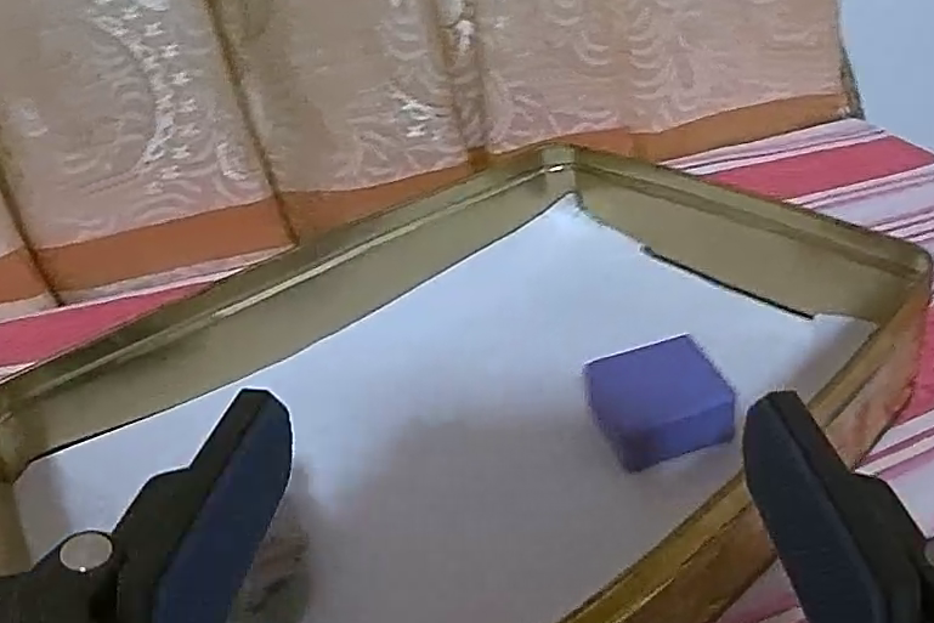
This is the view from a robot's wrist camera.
Edge to edge, the purple cube spans 0.043 m.
